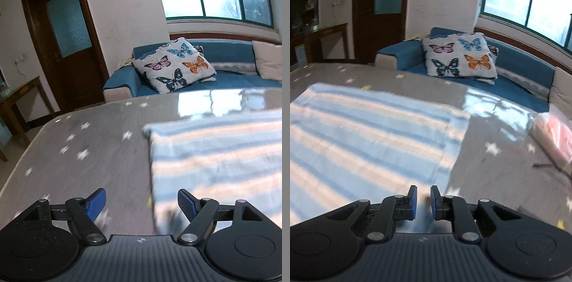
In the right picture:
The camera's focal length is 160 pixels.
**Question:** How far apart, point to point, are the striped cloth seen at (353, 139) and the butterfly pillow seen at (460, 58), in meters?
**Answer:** About 1.241 m

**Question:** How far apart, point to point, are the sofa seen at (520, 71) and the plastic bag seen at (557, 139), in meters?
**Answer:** About 1.478 m

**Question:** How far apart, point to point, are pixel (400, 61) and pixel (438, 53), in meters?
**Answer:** About 0.345 m

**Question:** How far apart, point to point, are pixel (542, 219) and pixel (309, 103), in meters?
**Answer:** About 0.523 m

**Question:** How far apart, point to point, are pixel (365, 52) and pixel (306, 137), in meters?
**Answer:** About 2.459 m

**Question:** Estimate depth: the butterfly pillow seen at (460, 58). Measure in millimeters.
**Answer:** About 1210 mm

